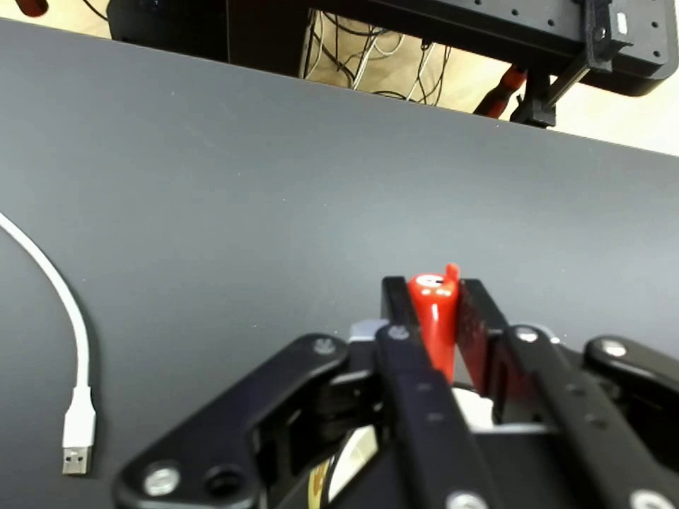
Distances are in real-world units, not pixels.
Measure the straight-line distance from pixel (467, 39) to pixel (643, 277). Use a full sentence.
Between pixel (467, 39) and pixel (643, 277), the distance is 22.1cm.
Measure the straight-line distance from pixel (554, 422) to pixel (122, 82). Use a full sentence.
Between pixel (554, 422) and pixel (122, 82), the distance is 31.1cm.
Measure the straight-line distance from pixel (554, 70) to pixel (175, 353). Use a full sentence.
Between pixel (554, 70) and pixel (175, 353), the distance is 36.2cm.
From where this photo was taken, how far away is pixel (643, 277)? Use a full sentence.
The image puts pixel (643, 277) at a depth of 33.8cm.
Please report the distance between the lens and pixel (554, 422). Use a full sentence.
By my estimate, pixel (554, 422) is 9.2cm from the camera.
